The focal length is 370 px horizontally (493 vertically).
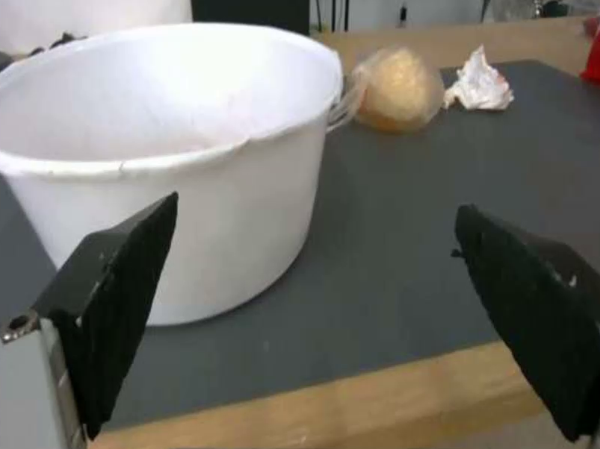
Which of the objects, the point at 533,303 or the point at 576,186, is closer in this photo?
the point at 533,303

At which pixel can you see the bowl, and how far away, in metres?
(153, 162), 0.149 metres

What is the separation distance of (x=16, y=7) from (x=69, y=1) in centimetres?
9.3

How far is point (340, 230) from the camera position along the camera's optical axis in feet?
0.931

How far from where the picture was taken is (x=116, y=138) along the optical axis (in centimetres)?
30.2

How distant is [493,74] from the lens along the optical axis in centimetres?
46.8

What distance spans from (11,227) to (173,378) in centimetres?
18.8

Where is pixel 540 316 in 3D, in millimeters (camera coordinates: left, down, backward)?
(-59, 17, -90)

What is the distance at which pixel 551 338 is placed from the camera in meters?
0.087

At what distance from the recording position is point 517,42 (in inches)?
27.59

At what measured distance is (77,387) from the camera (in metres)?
0.077

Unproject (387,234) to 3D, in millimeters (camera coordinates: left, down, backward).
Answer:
(-66, 6, -280)

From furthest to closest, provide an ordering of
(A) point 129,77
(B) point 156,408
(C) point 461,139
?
1. (C) point 461,139
2. (A) point 129,77
3. (B) point 156,408

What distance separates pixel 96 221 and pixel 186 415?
0.271 ft

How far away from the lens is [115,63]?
0.305 meters

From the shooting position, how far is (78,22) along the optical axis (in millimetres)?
671

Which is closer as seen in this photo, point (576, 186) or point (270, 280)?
point (270, 280)
